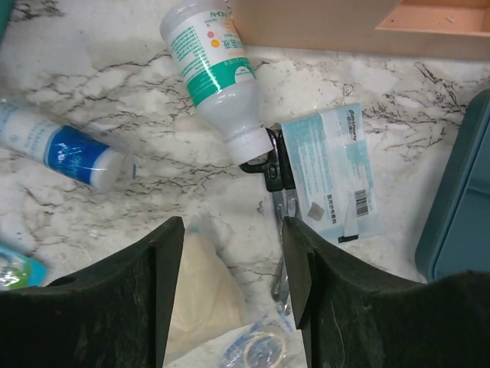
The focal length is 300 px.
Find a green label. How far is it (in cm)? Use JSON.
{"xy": [230, 72], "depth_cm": 17.4}
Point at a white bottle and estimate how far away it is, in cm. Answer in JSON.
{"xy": [197, 30], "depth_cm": 17.0}
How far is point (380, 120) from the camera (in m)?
0.217
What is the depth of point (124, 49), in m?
0.216
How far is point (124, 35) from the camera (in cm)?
21.5
